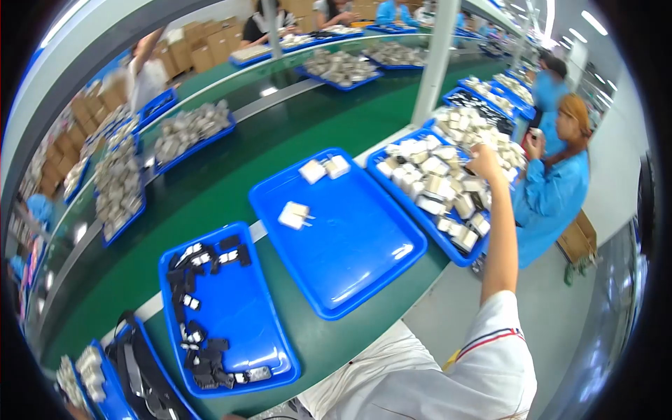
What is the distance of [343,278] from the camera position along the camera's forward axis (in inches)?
14.76

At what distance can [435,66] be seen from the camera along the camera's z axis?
16.29 inches

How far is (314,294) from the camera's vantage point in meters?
0.352

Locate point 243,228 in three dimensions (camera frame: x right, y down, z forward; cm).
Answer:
(-17.1, 4.5, 41.5)

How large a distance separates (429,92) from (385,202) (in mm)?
346

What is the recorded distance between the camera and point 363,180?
1.544 ft

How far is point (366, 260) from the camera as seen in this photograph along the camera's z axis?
0.393 metres

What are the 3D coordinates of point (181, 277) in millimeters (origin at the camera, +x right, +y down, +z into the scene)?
(-319, 157, 374)

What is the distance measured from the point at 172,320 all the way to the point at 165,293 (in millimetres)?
61

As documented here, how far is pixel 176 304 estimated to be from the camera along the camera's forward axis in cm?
33.1

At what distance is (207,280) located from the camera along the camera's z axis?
38.0cm

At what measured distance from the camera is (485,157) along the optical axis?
319mm

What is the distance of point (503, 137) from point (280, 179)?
662 millimetres

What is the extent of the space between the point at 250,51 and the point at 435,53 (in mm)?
1115

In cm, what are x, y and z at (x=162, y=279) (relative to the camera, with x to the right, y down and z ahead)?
(-36.8, 16.3, 35.4)

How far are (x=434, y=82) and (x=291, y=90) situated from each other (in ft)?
1.767

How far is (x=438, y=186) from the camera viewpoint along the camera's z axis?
0.380 m
